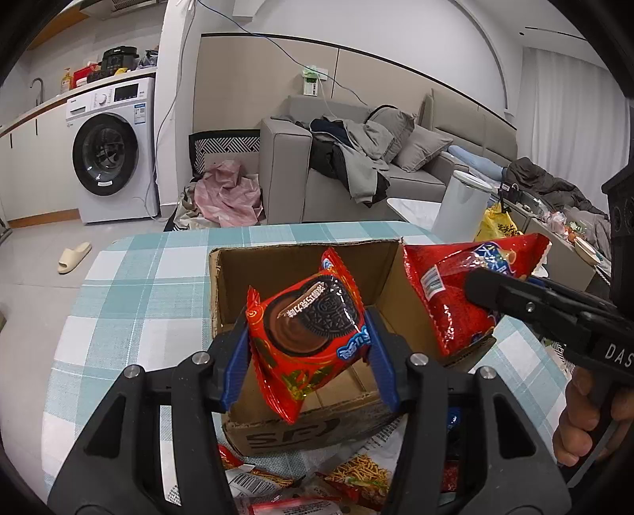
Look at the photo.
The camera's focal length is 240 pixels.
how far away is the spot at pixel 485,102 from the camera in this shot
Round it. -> 267 cm
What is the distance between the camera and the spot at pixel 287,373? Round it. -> 10 cm
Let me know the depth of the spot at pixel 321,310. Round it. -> 11 cm
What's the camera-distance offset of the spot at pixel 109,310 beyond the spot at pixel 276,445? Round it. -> 14 cm
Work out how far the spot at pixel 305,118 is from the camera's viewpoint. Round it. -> 221 cm
